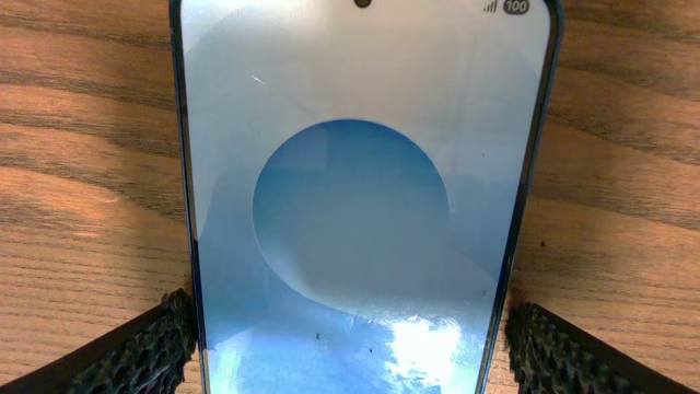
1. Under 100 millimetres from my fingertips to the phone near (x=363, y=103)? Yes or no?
Yes
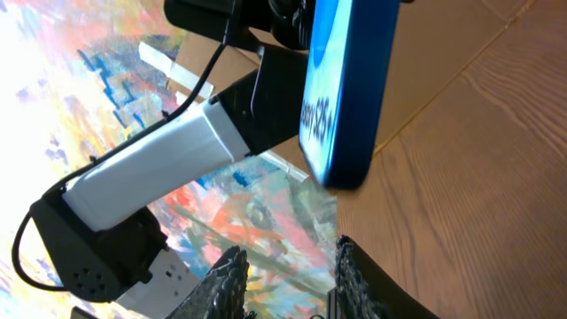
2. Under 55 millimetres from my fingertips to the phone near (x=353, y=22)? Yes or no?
No
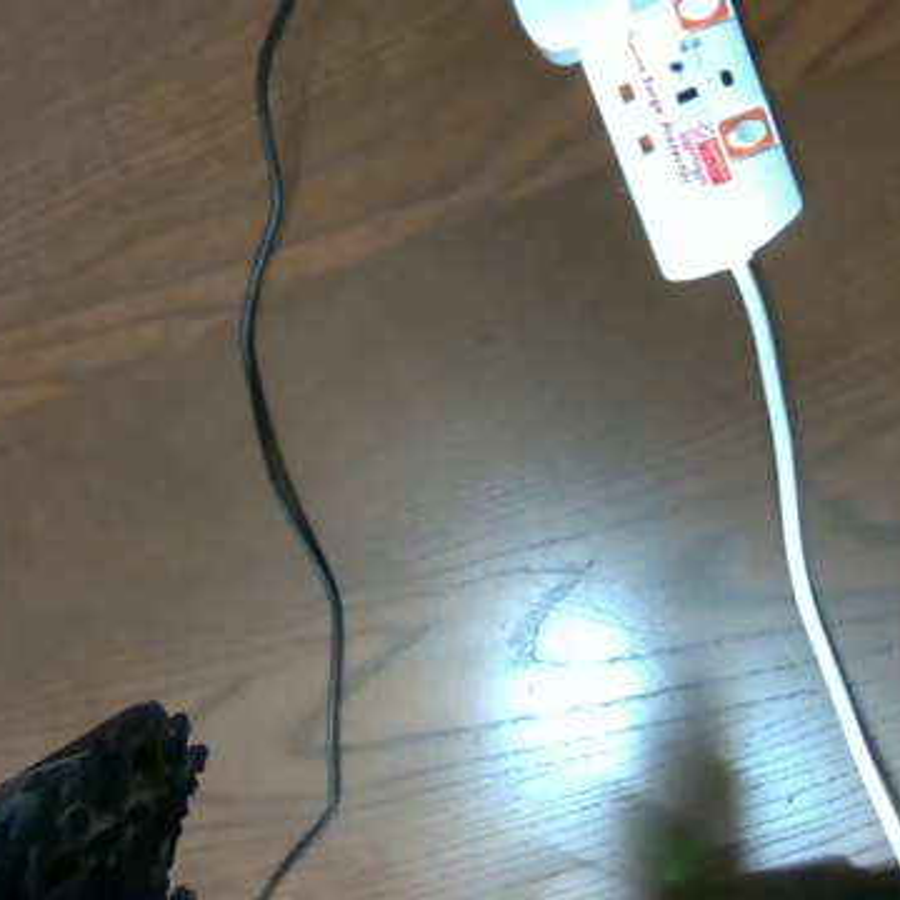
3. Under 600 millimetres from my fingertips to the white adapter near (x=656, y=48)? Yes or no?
Yes
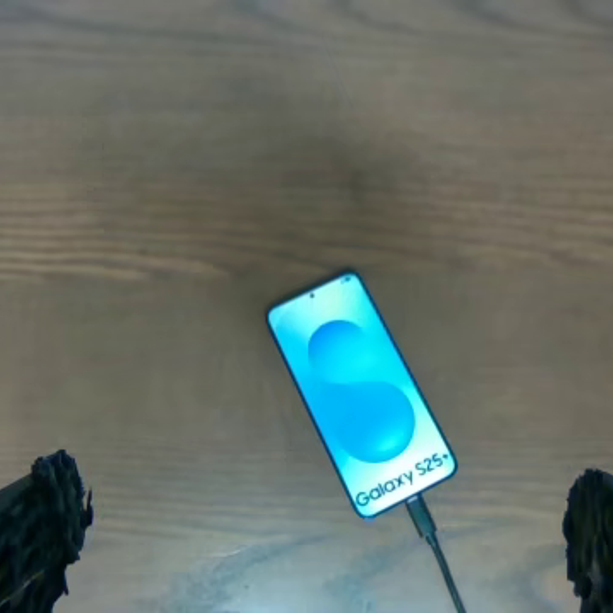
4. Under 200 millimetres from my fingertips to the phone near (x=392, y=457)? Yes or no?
No
